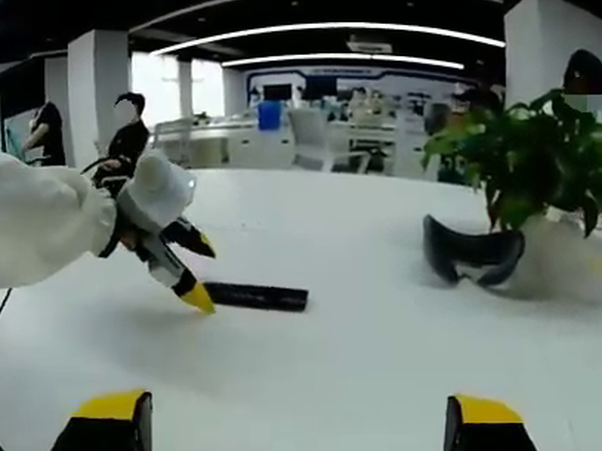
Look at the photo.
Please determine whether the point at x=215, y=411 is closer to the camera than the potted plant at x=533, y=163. yes
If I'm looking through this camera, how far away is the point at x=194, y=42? It's 407.5 cm away.
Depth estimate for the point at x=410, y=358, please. The camera is 30.1 cm from the point at x=410, y=358.
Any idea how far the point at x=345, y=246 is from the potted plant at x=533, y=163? It comes to 35.5 cm.
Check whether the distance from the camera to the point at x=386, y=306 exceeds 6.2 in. yes
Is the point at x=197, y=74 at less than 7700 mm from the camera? yes
